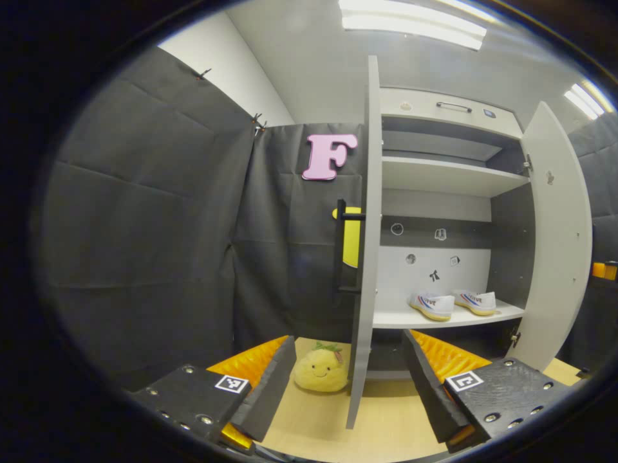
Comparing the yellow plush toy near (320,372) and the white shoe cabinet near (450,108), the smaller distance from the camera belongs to the white shoe cabinet.
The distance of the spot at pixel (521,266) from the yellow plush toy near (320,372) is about 0.799 meters.
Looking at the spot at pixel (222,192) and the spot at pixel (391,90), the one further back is the spot at pixel (222,192).
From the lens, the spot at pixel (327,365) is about 0.572 meters away.
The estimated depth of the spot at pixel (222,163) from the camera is 1.148 meters.
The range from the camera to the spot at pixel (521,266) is 0.388 meters.
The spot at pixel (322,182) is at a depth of 1.243 meters.
